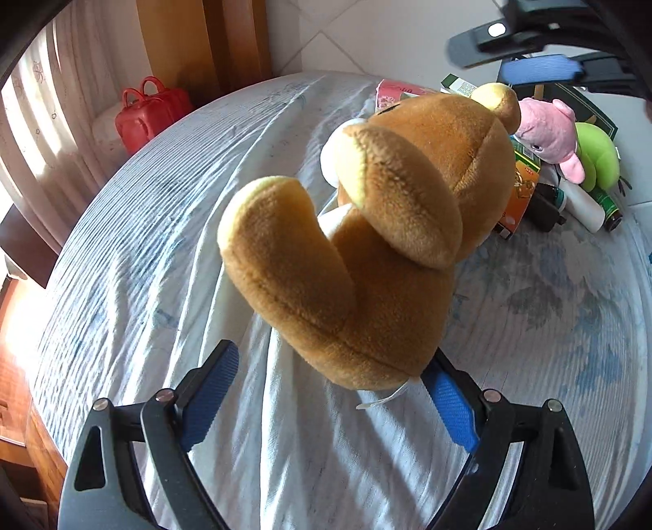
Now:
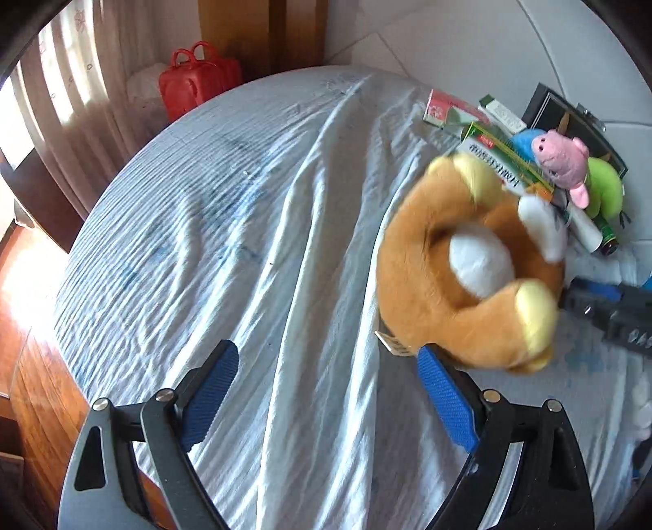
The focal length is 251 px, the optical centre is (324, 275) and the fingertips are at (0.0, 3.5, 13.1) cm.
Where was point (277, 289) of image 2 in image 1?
[189, 357]
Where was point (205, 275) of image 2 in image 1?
[130, 343]
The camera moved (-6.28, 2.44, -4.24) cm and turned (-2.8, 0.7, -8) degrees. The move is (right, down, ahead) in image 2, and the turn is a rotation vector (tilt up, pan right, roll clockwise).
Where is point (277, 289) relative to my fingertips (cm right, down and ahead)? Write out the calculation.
Match in image 1: (189, 357)
Lens distortion: too large to triangulate
Depth by eye ~ 19.0 cm
Right of the camera = (x - centre x) * depth / focal length = (277 - 324) * 19.0 / 251 = -3.6 cm
Down from the camera = (y - centre y) * depth / focal length = (289 - 275) * 19.0 / 251 = 1.1 cm
From the fingertips = (right, down, depth) - fingertips = (-3.6, 1.1, 19.0) - (0.0, 3.5, 13.1) = (-3.6, -2.4, 5.9) cm
Between the fingers? no
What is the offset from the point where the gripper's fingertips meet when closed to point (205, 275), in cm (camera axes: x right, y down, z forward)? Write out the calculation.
Match in image 1: (130, 343)
Lens distortion: too large to triangulate
Depth by eye ~ 19.3 cm
Right of the camera ~ -10.0 cm
Down from the camera ~ 0.1 cm
From the fingertips = (right, down, depth) - fingertips = (-10.0, 0.1, 19.3) - (0.0, 3.5, 13.1) = (-10.0, -3.4, 6.2) cm
Between the fingers? no
